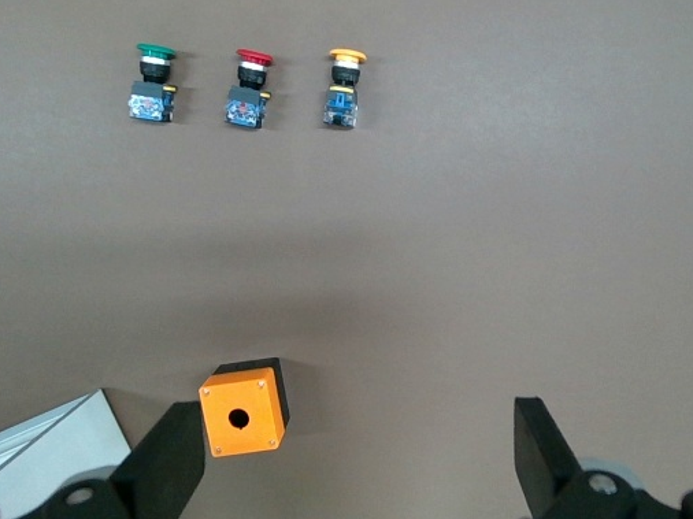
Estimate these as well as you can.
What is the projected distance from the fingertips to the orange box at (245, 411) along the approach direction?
37.0 centimeters
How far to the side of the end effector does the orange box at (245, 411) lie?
left by 14.0 centimeters
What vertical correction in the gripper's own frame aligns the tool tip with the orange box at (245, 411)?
down by 18.9 centimeters
